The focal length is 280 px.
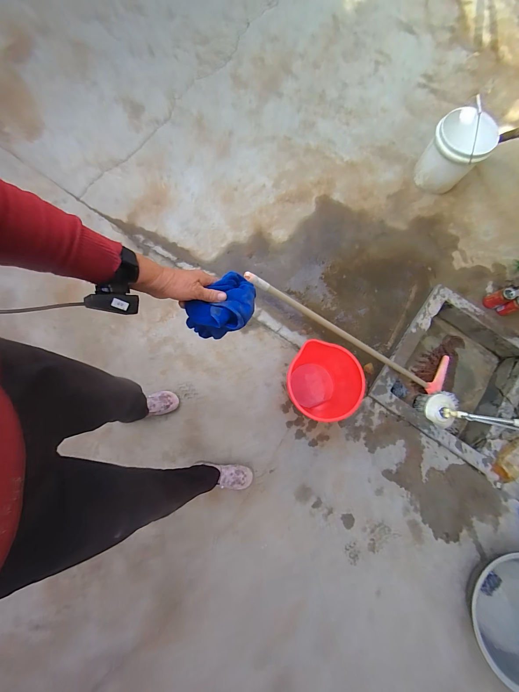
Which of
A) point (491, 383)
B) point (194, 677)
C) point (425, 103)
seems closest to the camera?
point (194, 677)

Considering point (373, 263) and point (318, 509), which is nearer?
point (318, 509)

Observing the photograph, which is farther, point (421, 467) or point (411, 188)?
point (411, 188)

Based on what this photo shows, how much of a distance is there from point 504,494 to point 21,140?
2.81 meters

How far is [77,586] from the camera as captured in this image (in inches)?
40.91

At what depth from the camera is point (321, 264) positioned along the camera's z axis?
131.3 centimetres

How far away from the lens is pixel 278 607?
1.03 metres

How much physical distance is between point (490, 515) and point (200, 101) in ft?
7.76

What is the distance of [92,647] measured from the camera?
994 mm

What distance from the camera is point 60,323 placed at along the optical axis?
4.026 feet

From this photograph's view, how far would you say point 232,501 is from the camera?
43.26 inches

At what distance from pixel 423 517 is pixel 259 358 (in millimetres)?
903

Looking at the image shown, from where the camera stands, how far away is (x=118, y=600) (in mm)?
1034

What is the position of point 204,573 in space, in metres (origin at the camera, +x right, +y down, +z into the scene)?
(-0.209, 0.863, 1.049)

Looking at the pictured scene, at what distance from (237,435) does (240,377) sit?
0.24 m

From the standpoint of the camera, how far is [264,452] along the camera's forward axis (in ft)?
3.74

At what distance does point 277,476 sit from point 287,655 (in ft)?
2.06

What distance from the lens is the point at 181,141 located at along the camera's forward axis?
1.41 meters

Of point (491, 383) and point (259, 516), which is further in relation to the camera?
point (491, 383)

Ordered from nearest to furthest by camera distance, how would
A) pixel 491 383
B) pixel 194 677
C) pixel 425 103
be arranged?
pixel 194 677 → pixel 491 383 → pixel 425 103

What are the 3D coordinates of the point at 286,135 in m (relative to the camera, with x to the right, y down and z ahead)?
(0.137, -1.069, 1.407)

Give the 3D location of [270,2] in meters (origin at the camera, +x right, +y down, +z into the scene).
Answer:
(0.060, -1.906, 1.537)

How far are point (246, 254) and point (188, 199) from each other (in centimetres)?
41.7
